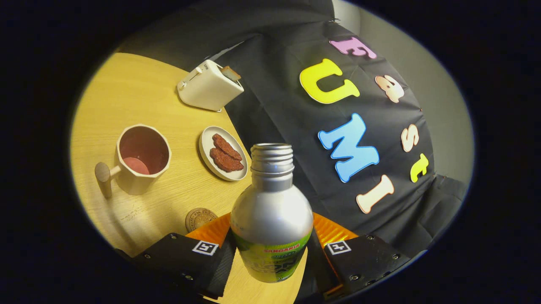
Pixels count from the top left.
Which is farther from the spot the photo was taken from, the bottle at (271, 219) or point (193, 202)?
point (193, 202)
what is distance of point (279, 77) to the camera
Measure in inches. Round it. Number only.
25
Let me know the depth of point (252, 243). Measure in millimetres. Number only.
80
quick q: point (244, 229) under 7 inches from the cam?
yes
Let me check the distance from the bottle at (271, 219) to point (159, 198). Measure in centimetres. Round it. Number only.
21
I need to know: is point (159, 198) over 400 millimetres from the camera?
no
